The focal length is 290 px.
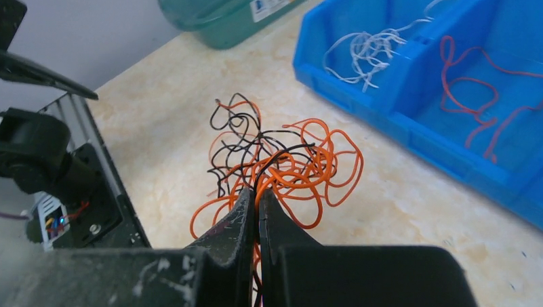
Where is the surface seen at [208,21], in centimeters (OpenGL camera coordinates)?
(-10.9, 22.8, -50.3)

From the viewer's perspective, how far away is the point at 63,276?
3.1cm

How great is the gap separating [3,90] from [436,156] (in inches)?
30.75

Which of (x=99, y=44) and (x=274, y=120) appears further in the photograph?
(x=99, y=44)

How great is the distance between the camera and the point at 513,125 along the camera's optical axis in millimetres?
347

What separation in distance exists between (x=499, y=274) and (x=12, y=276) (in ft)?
1.94

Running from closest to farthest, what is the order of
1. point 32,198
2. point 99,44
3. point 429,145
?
point 429,145 → point 32,198 → point 99,44

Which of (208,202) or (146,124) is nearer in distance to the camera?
(208,202)

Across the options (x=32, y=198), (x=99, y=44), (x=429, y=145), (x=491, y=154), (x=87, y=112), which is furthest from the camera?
(x=99, y=44)

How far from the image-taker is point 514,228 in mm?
291

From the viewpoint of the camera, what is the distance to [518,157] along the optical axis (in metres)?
0.32

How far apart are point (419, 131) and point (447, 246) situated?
4.76 inches

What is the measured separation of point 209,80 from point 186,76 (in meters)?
0.06

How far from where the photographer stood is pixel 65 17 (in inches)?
22.50

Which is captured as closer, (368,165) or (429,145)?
(429,145)

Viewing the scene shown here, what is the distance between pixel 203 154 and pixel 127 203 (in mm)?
135

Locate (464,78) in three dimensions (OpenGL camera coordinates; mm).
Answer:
(263, 102, -398)

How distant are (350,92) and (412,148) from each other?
0.327ft

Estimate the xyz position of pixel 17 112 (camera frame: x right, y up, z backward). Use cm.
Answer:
(-31.4, 5.0, -35.4)

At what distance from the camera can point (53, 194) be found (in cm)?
40.5

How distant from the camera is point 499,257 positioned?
280mm

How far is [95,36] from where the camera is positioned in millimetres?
618

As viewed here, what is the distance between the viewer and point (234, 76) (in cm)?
53.4
